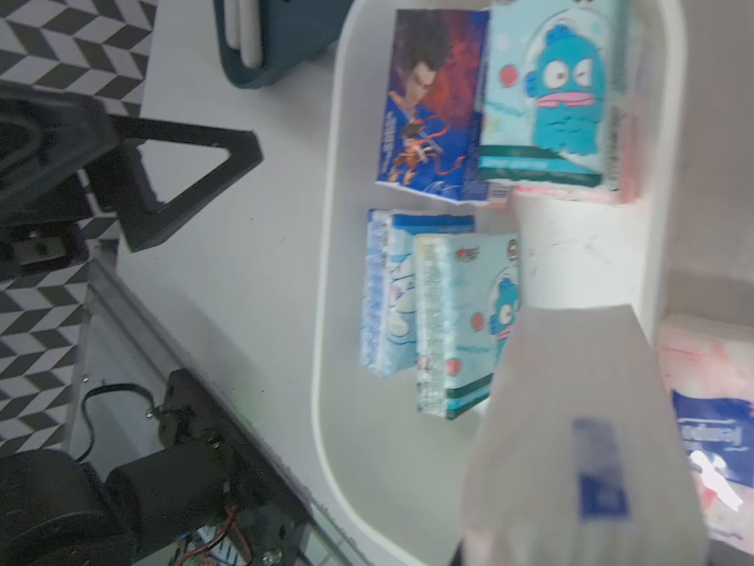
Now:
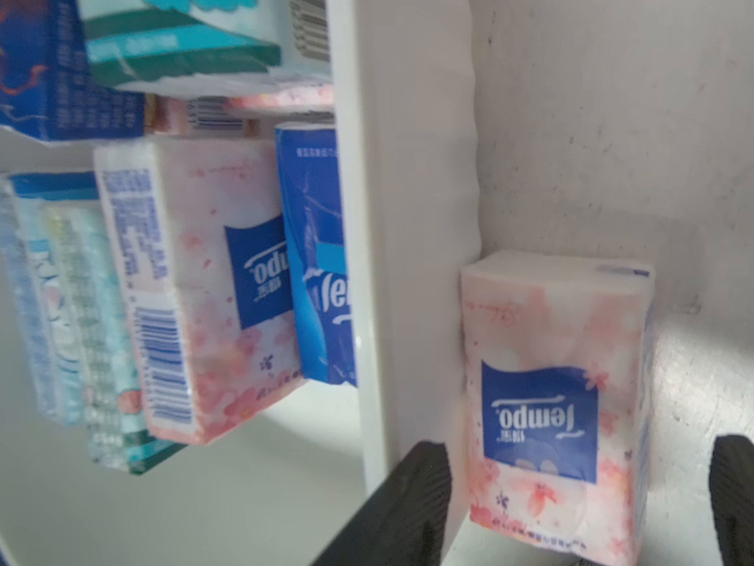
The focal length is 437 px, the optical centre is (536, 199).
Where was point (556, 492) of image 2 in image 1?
[722, 492]
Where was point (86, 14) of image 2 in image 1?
[488, 142]
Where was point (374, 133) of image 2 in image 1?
[665, 234]
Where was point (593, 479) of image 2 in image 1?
[751, 484]
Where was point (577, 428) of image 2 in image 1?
[742, 444]
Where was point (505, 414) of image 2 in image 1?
[687, 429]
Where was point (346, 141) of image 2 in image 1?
[654, 237]
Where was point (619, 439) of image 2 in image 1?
out of view
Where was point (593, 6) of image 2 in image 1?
out of view
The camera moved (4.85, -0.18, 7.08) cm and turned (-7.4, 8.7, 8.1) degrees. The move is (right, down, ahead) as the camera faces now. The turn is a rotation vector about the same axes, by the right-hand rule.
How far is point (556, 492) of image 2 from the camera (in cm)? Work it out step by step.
Same point in image 1: (722, 492)
Lens distortion: small, but non-square pixels can throw off triangulation
Depth by eye ~ 11.5 cm
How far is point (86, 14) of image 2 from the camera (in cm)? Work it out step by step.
Same point in image 1: (488, 142)
Lens distortion: small, but non-square pixels can throw off triangulation
Depth by eye ~ 9.5 cm
